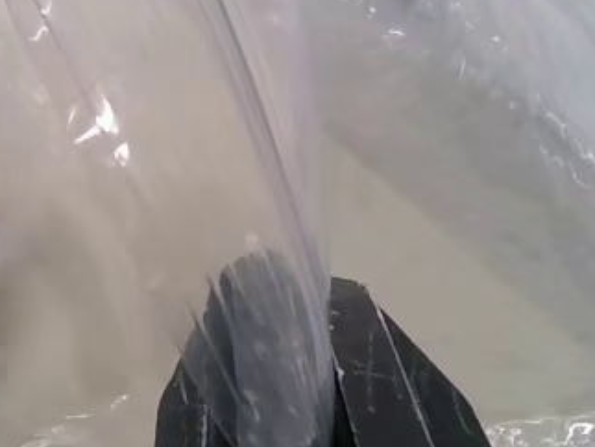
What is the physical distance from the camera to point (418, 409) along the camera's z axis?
70mm

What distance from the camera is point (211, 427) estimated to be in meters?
0.069

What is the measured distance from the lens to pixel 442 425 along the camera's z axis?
6.9cm

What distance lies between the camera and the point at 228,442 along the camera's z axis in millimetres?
67
